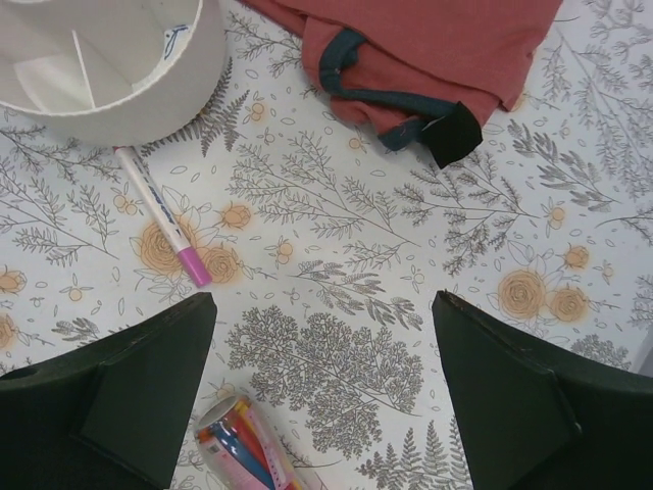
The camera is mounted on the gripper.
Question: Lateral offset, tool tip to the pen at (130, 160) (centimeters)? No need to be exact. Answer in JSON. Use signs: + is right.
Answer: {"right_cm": -14}

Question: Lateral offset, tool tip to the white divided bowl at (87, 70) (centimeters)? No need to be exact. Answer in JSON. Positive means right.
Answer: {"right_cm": -14}

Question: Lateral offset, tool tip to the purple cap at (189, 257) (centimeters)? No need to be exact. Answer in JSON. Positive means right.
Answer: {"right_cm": -10}

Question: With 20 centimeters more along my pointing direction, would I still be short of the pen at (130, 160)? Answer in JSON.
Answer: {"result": false}

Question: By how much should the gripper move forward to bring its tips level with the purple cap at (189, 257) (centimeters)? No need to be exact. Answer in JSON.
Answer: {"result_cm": 10}

